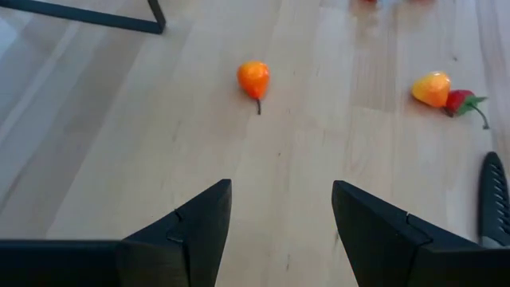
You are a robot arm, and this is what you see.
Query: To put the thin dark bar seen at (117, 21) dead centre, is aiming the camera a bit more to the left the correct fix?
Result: Yes.
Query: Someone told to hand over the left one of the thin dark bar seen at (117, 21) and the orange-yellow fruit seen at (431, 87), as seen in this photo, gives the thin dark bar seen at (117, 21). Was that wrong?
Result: No.
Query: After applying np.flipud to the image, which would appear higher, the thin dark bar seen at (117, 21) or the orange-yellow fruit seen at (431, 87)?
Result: The orange-yellow fruit.
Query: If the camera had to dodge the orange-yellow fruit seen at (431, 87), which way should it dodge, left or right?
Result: Left.
